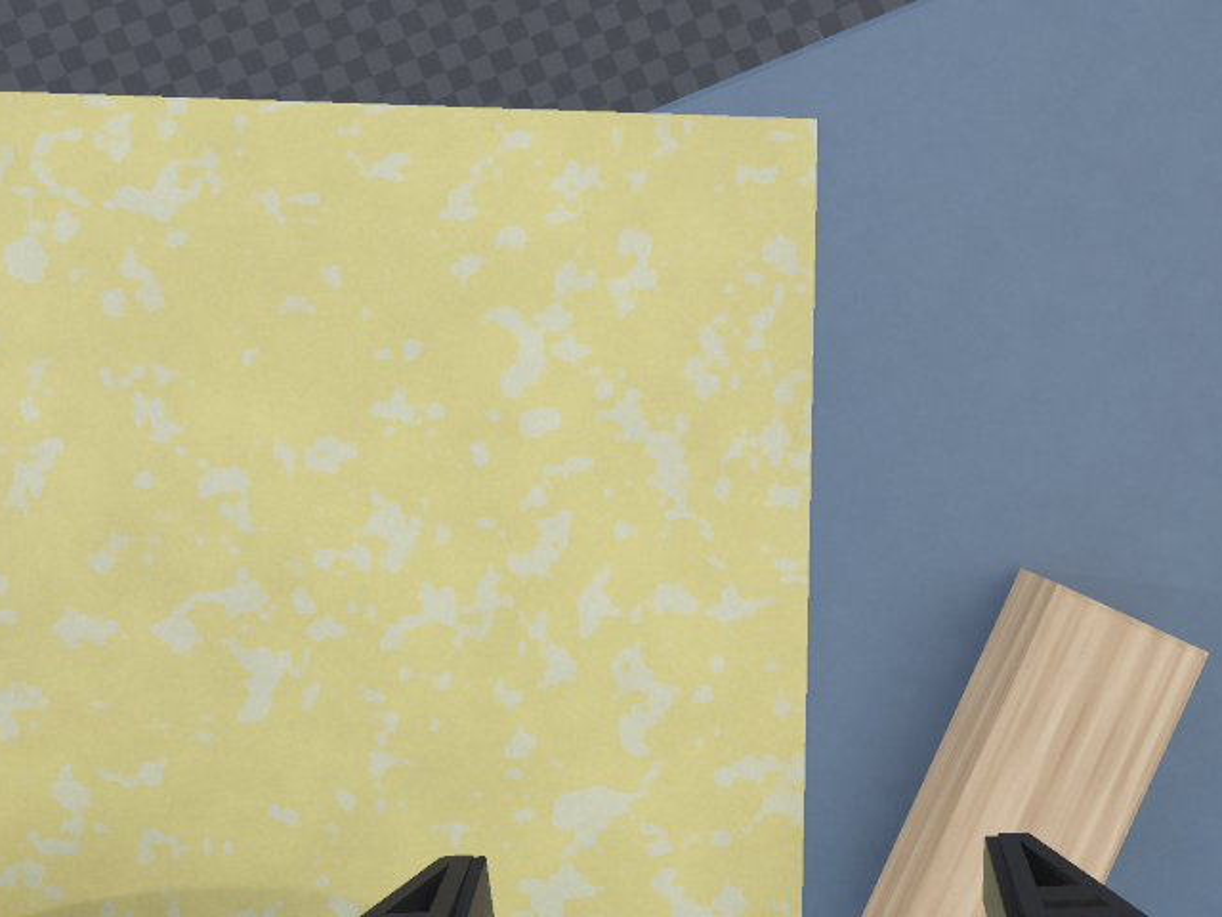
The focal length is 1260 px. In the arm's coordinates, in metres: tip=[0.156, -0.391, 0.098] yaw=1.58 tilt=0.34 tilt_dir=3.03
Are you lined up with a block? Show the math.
Block: pixel (1041, 747)
Spot straight below the gripper: (730, 671)
Offset right in the image ≈ 0.061 m
Offset up in the image ≈ -0.013 m
Image right, in the arm's axes = (cos(yaw), sin(yaw)) = (cos(1.58), sin(1.58)) = (-0.009, 1.000)
Image up, in the arm's axes = (-sin(yaw), cos(yaw)) = (-1.000, -0.009)
Move = offset right × image right + offset up × image up = 0.061 × (-0.009, 1.000) + (-0.013) × (-1.000, -0.009) = (0.012, 0.061) m
New position = tip + move = (0.156, -0.391) + (0.012, 0.061) = (0.168, -0.330) m
Distance to move = √(0.012² + 0.061²) = 0.062 m
Lined up (within 0.02 m)? 0.062 ≥ 0.02, so no
